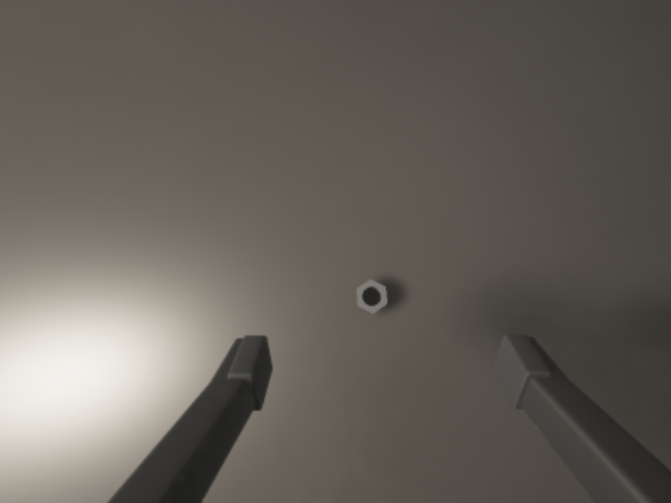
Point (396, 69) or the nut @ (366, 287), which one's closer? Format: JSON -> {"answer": "nut @ (366, 287)"}
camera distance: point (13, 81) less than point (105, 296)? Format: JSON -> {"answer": false}
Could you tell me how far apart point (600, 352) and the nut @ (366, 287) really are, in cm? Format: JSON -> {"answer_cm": 12.8}
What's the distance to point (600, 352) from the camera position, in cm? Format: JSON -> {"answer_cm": 15.7}
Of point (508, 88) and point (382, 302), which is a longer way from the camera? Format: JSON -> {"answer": "point (508, 88)"}
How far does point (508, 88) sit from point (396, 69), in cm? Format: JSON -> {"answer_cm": 7.3}
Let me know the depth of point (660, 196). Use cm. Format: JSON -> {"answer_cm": 17.0}
